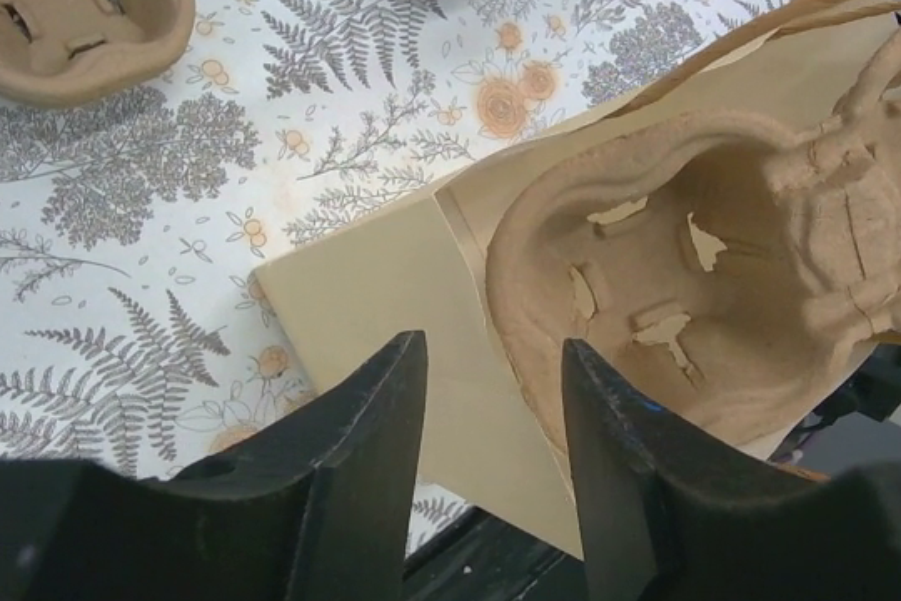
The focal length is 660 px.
Prompt: Look at the paper bag @ (404, 269): is the brown cup carrier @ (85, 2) to its left or its right in the photo?
Response: left

Prompt: With the paper bag @ (404, 269) as the destination, does the brown cup carrier travel closer to the camera or farther from the camera?
Response: closer

Prompt: Answer up or down. In the frame, which way is the brown cup carrier from the paper bag @ (404, 269)?
Response: up

